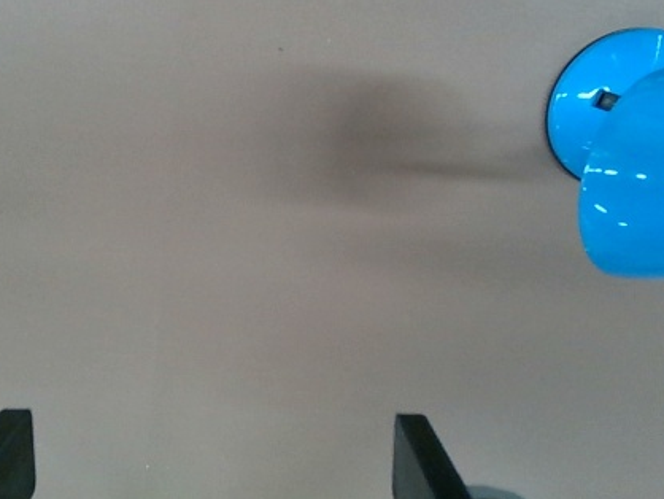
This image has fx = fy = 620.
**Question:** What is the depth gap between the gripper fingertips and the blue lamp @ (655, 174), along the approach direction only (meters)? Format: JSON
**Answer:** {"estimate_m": 0.154}

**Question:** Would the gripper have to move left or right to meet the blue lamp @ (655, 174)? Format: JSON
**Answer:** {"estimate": "right"}

